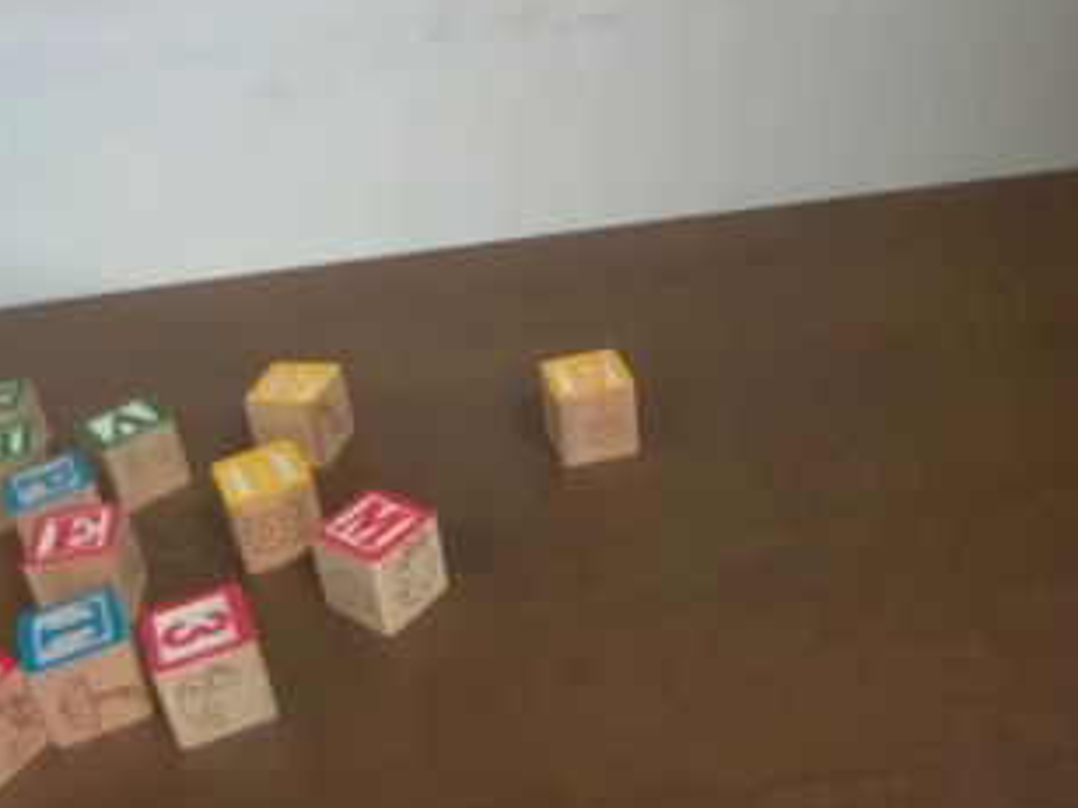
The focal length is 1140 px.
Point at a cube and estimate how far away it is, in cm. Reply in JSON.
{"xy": [85, 673], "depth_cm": 32.8}
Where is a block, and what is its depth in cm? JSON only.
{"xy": [201, 648], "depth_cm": 32.6}
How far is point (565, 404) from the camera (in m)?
0.422
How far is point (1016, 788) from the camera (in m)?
0.287
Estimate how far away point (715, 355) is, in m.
0.494
